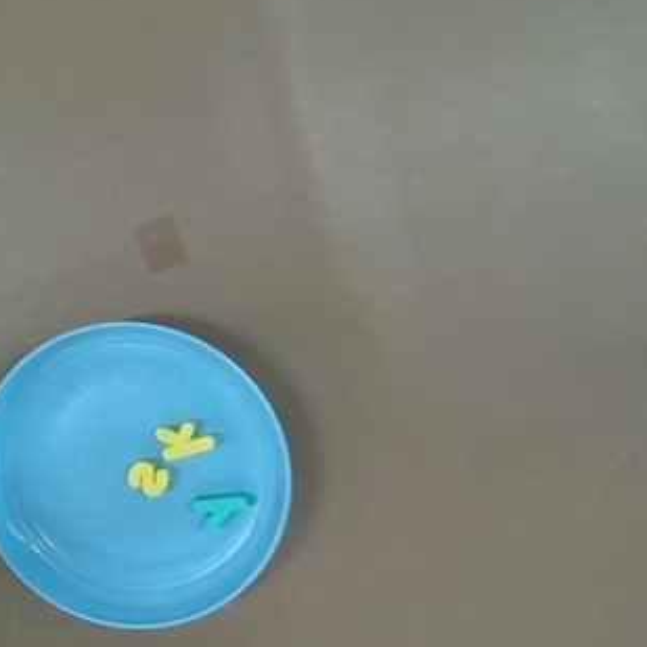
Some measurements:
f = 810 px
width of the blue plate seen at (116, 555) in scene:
19.8 cm
